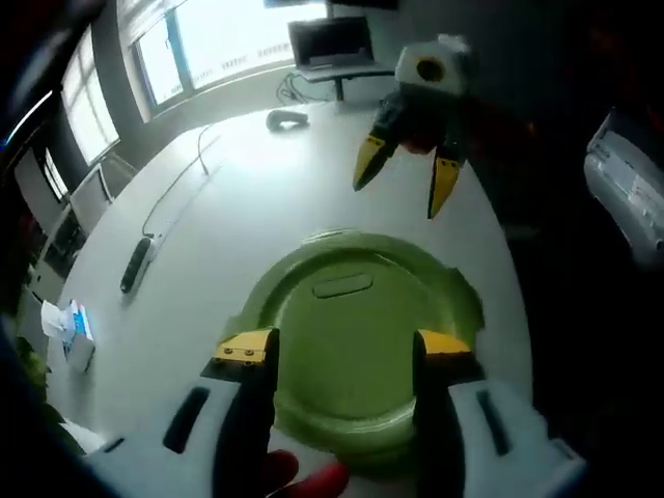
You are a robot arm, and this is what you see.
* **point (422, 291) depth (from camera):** 15.2 centimetres.
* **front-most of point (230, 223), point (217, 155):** Point (230, 223).
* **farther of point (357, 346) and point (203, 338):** Point (203, 338).
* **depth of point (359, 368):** 12.2 centimetres.
